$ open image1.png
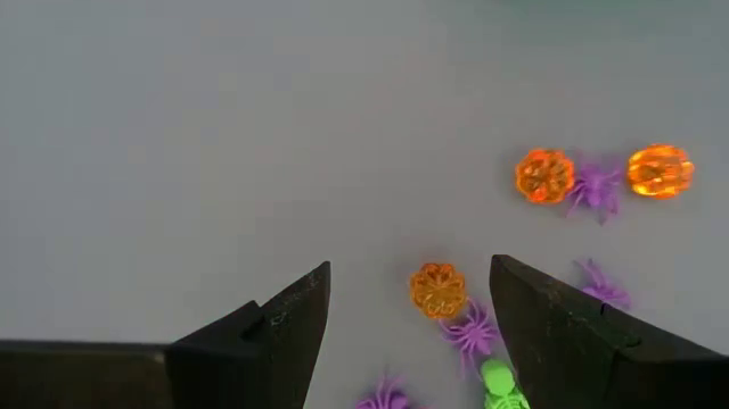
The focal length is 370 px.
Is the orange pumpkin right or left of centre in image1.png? Right
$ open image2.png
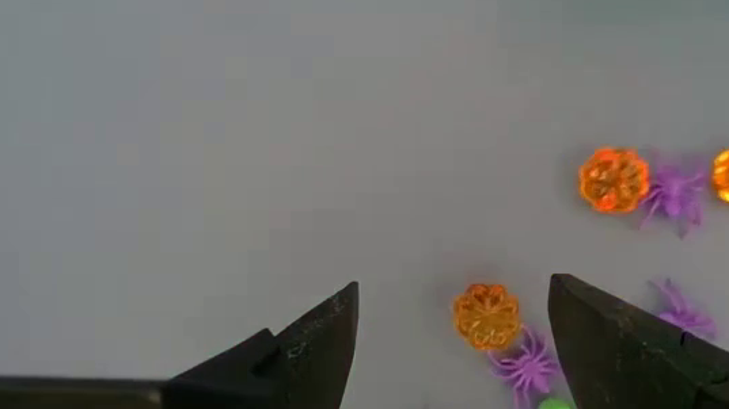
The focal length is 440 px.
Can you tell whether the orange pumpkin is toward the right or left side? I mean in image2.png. Right
